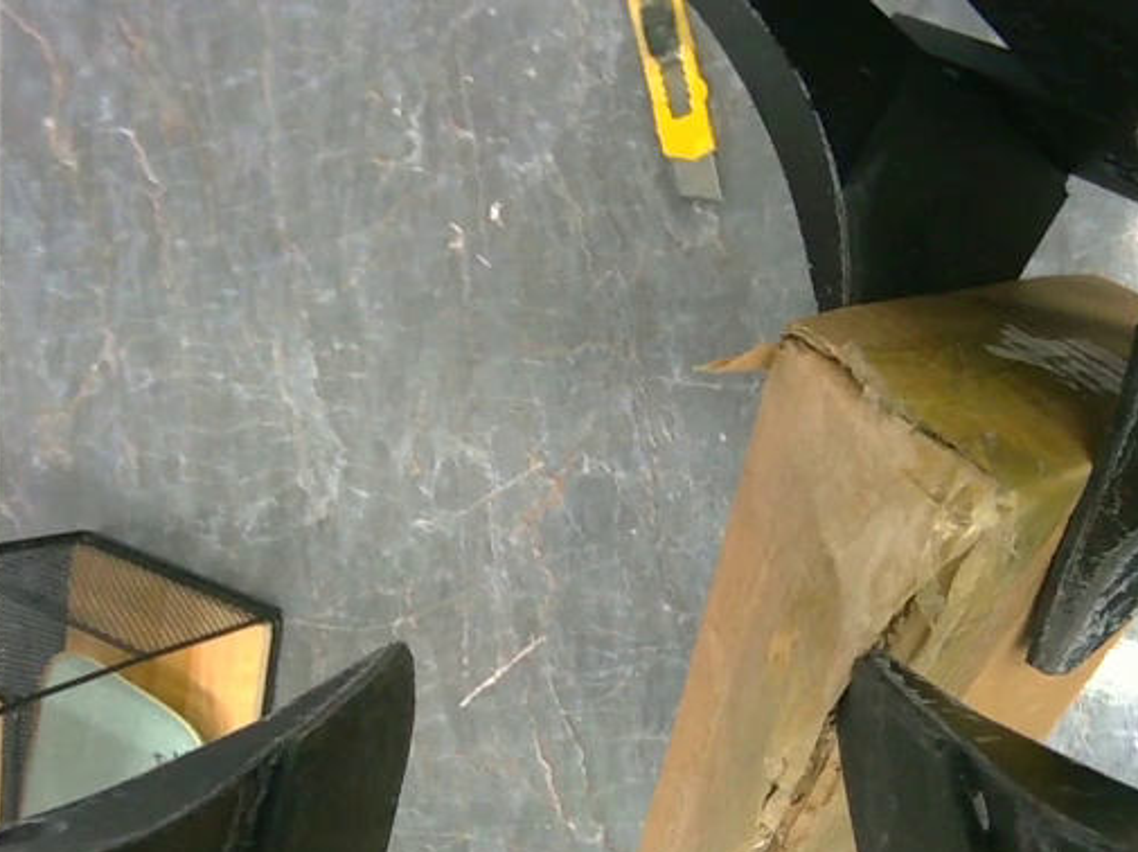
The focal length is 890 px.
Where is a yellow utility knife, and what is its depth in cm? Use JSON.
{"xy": [674, 100], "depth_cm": 38.1}
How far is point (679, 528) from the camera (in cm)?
41.8
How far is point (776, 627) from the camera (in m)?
0.160
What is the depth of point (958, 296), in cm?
16.5
